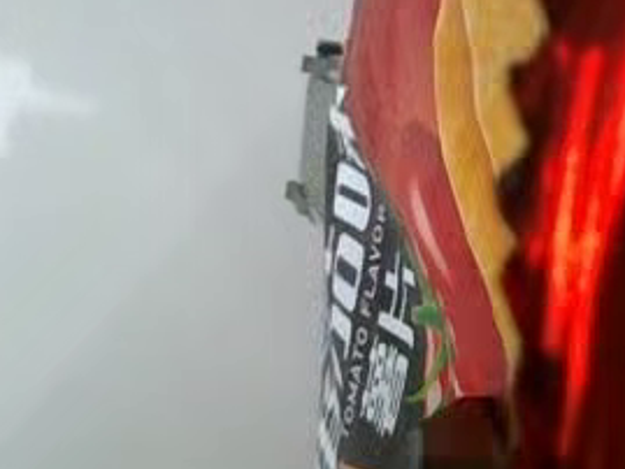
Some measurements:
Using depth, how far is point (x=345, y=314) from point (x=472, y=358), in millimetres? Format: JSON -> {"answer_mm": 67}
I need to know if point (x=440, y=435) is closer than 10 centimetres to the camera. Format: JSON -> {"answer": true}
